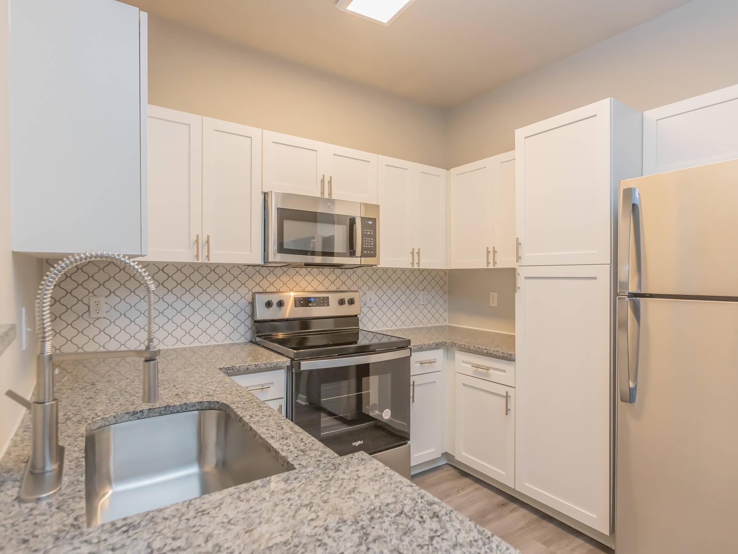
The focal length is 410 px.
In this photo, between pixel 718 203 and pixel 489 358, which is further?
pixel 489 358

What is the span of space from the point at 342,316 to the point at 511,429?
1.26 m

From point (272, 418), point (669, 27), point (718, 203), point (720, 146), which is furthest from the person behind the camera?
point (669, 27)

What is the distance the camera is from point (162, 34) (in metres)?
2.34

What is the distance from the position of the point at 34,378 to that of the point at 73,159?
1005mm

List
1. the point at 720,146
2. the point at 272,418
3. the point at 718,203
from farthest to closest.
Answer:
1. the point at 720,146
2. the point at 718,203
3. the point at 272,418

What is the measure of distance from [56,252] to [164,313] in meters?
1.25

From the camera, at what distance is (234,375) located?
74.5 inches

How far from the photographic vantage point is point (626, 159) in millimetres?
1987

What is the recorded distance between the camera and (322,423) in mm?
2145

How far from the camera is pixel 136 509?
3.66ft

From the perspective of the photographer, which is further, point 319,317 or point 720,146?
point 319,317

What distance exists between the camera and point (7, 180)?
1.00 m

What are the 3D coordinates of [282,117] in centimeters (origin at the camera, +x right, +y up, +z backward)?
(-58, 107, -277)

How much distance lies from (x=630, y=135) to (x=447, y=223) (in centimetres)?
131

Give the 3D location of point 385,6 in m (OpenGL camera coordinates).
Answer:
(0.08, 1.36, -2.07)

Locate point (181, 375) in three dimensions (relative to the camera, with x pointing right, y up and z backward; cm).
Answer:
(-75, -39, -166)

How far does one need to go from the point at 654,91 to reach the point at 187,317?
2942mm

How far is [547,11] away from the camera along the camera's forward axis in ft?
7.31

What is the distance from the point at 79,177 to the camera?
114 cm

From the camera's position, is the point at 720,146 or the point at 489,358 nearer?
the point at 720,146

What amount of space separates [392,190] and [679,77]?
66.9 inches

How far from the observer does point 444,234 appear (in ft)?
10.1
